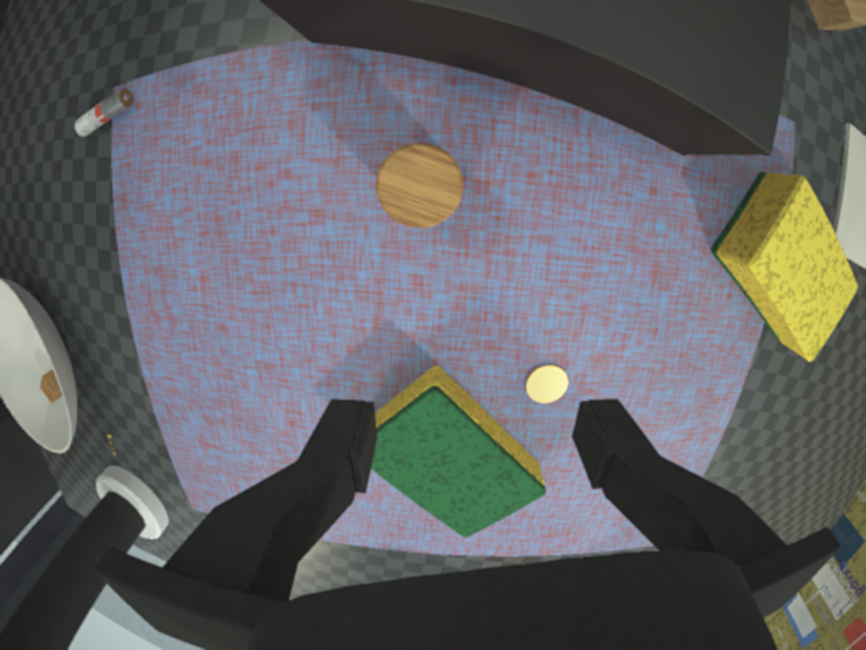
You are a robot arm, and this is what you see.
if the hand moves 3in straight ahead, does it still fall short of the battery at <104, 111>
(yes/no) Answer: yes
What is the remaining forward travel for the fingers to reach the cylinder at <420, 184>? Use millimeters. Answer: Around 68mm forward.
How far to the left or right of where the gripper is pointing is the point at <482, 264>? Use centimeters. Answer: Just about 1.1cm to the right.
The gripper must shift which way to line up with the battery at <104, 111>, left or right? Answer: From what I can see, left.
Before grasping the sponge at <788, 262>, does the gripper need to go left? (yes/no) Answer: no
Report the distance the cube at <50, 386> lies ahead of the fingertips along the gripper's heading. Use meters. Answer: Roughly 0.099m ahead of the tips.
